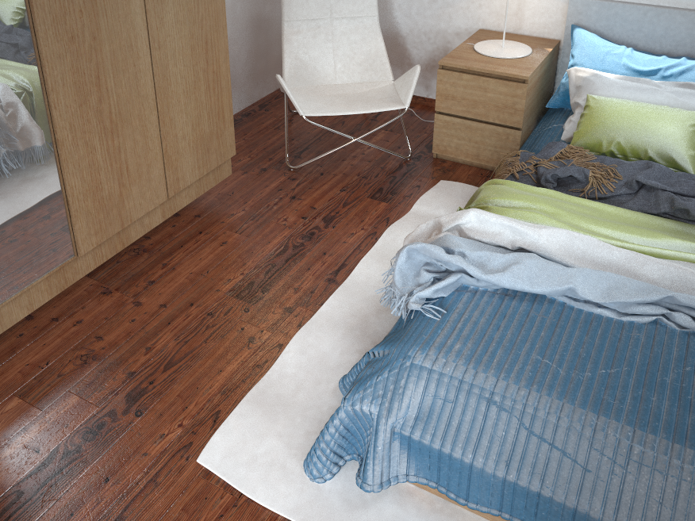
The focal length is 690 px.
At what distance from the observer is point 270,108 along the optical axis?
3.97 m

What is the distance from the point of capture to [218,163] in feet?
9.50

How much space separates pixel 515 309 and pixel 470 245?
0.25m

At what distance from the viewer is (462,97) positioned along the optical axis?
10.5 ft

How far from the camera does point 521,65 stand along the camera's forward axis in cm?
312

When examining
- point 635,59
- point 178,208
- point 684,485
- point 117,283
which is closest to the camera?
point 684,485

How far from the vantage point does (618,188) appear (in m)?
2.46

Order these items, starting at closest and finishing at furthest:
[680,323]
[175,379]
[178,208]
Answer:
[680,323] < [175,379] < [178,208]

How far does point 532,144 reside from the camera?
3016 millimetres

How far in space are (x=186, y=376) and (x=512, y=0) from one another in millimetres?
2491

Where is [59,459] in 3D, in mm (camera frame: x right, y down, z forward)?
(-782, 531, 1994)

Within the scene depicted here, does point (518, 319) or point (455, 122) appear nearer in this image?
point (518, 319)

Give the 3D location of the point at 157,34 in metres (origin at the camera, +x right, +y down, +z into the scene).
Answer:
(-0.67, -0.79, 2.33)

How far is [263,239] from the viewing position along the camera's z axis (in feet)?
9.38

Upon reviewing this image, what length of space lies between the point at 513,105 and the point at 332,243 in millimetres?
1064

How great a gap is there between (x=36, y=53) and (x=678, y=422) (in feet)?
6.40

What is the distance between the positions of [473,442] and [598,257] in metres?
0.75

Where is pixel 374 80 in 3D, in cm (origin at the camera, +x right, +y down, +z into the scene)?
(14, -93, 353)

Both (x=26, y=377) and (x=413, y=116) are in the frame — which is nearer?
(x=26, y=377)

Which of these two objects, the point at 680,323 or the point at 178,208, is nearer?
the point at 680,323

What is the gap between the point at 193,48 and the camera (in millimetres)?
2517

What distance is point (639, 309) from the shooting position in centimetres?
200

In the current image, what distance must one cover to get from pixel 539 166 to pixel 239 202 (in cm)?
130
